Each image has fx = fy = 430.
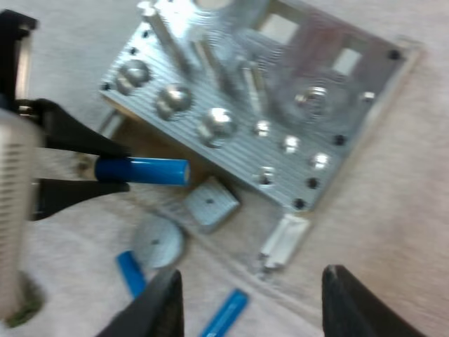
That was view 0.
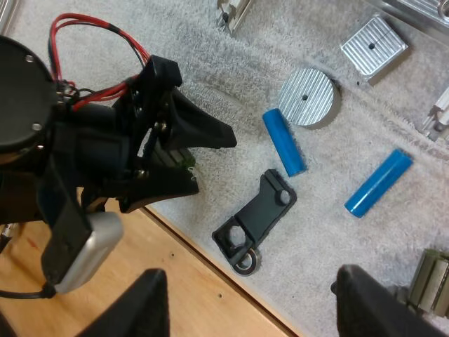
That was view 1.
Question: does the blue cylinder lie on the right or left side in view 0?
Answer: left

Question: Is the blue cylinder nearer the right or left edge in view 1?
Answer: right

